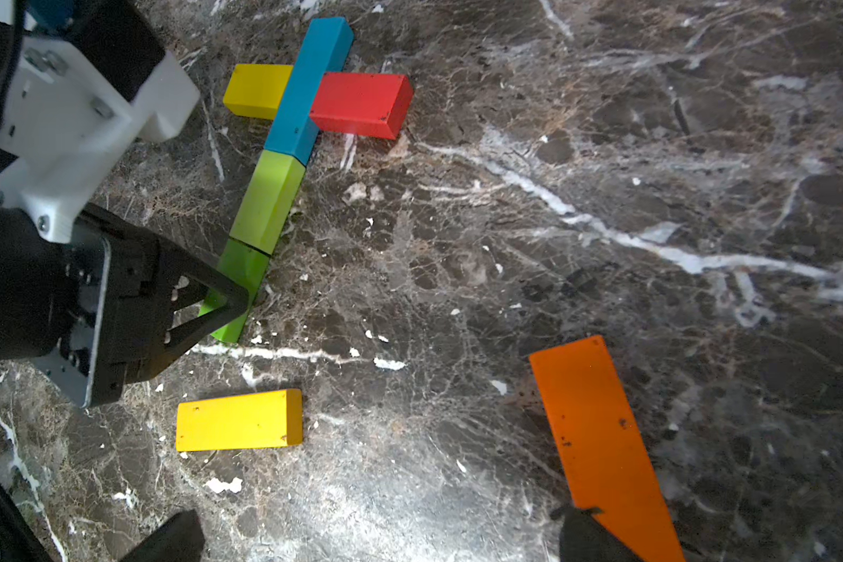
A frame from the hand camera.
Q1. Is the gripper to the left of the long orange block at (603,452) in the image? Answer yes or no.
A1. Yes

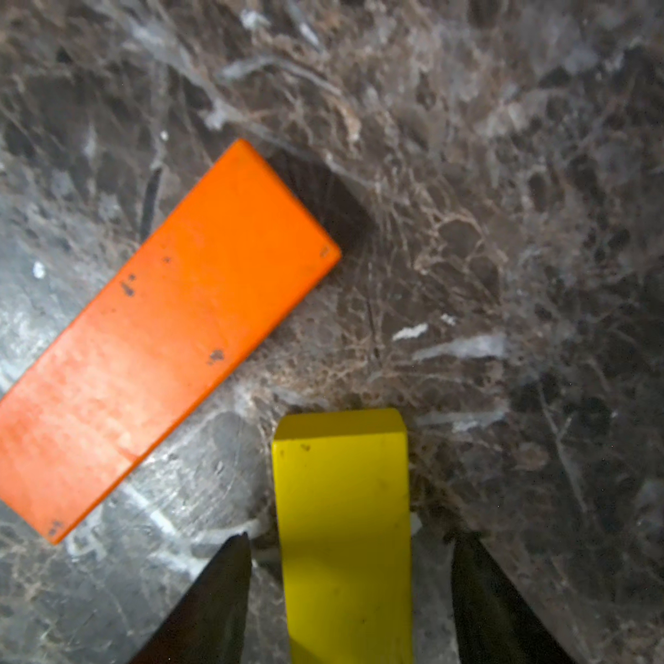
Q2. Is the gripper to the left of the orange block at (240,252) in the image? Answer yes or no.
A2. No

